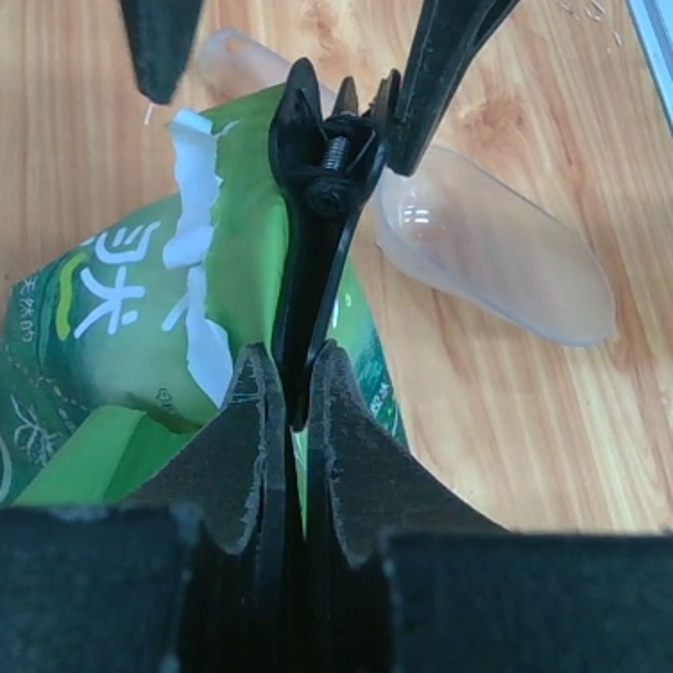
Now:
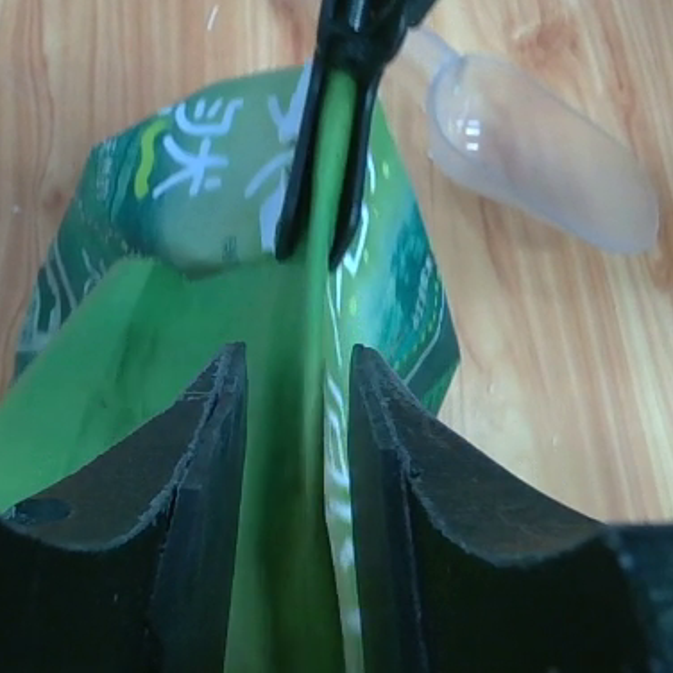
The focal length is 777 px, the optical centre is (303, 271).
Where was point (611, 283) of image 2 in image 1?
[570, 367]
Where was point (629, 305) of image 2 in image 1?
[589, 388]
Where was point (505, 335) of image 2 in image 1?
[465, 431]
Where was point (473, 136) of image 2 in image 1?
[422, 226]
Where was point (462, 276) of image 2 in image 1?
[417, 372]
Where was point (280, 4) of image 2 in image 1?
[219, 94]
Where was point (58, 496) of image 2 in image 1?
on the gripper
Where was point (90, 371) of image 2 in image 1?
hidden
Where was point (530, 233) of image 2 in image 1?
[485, 320]
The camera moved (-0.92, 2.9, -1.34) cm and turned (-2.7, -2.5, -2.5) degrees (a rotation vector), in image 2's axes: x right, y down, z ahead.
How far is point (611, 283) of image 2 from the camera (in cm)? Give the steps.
In image 1: (570, 367)
Lens distortion: small
Corrected for the turn = (570, 367) rotated by (2.7, 2.5, 2.5) degrees = (603, 344)
Parallax in y = 344 − 283 = 61 px
Pixels from centre = 344 − 271 = 73 px
Depth = (focal length × move down − pixels from centre × move ahead) / parallax = (777 × 2.9 − 73 × (-1.34)) / 61 = (2253.3 − (-97.82)) / 61 = 2351.12 / 61 = 38.5 cm
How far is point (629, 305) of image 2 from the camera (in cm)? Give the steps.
In image 1: (589, 388)
Lens distortion: small
Corrected for the turn = (589, 388) rotated by (2.7, 2.5, 2.5) degrees = (621, 366)
Parallax in y = 366 − 305 = 61 px
Pixels from centre = 366 − 271 = 95 px
Depth = (focal length × move down − pixels from centre × move ahead) / parallax = (777 × 2.9 − 95 × (-1.34)) / 61 = (2253.3 − (-127.3)) / 61 = 2380.6 / 61 = 39.0 cm
